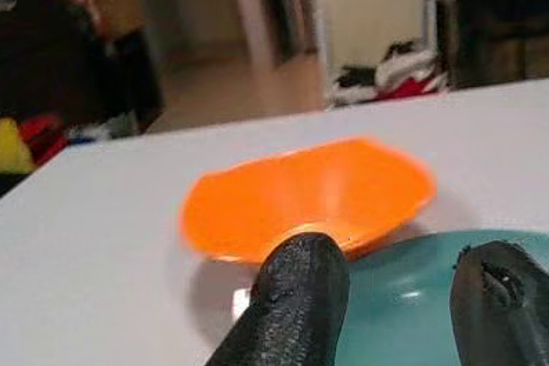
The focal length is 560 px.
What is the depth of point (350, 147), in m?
0.440
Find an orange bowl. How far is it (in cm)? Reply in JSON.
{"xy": [356, 189], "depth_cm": 42.5}
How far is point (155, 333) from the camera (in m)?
0.365
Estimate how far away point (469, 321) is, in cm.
8.7
